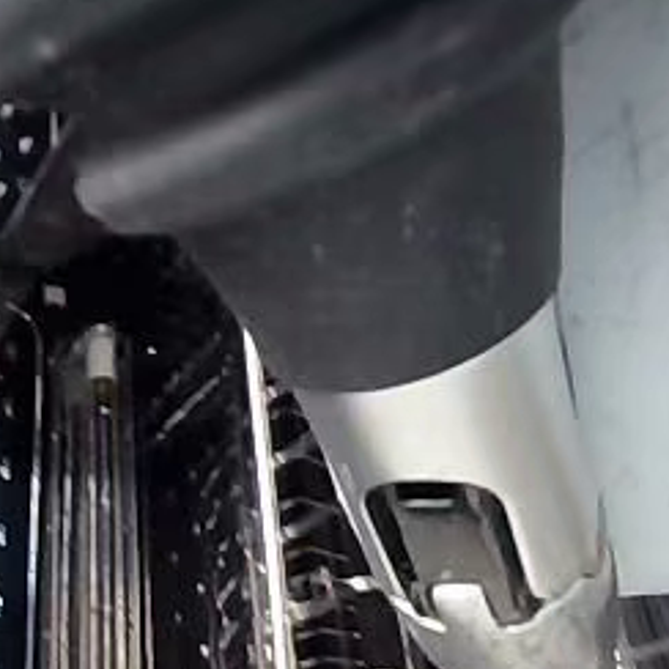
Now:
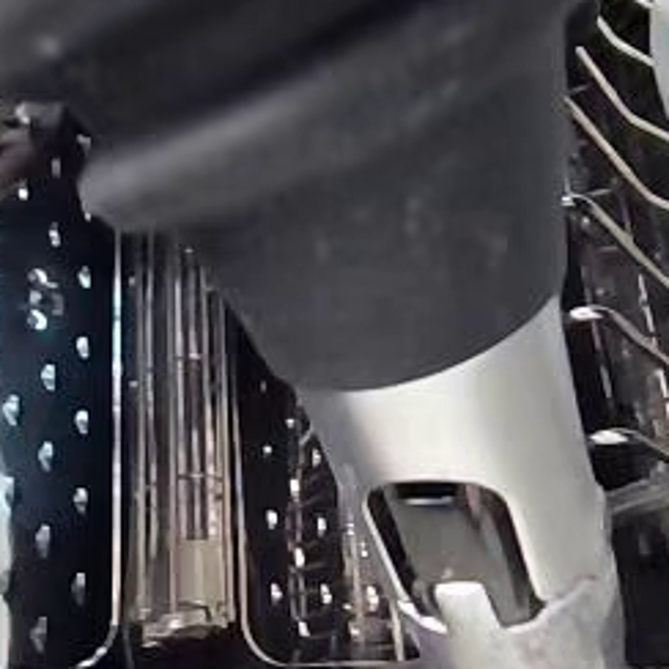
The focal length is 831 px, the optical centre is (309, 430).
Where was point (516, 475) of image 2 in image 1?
on the gripper
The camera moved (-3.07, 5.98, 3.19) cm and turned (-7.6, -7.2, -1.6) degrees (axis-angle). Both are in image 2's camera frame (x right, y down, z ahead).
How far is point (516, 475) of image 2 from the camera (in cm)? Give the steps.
In image 1: it moves with the camera, so can't triangulate
Estimated depth ≈ 6.9 cm
